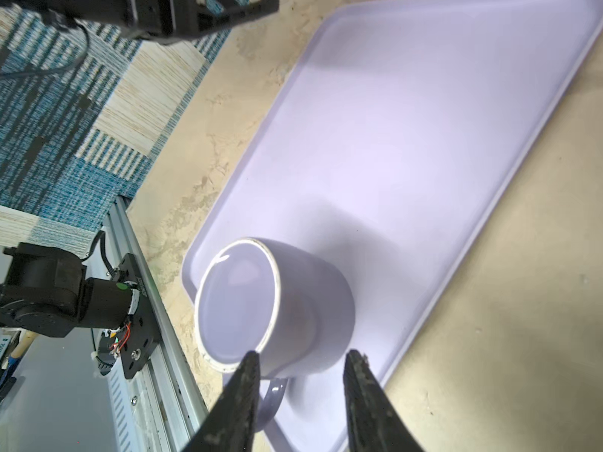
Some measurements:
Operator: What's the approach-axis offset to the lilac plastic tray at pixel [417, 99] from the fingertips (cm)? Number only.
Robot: 18.3
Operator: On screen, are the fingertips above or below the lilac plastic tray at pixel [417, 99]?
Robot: below
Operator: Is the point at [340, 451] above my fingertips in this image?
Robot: no
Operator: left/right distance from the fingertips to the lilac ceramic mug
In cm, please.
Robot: left: 1.3
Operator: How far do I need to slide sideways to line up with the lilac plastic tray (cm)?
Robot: right: 10.5
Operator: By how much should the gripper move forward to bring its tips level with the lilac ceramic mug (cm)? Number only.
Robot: 4.3
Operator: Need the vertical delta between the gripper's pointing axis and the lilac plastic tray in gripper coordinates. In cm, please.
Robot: up: 7.7
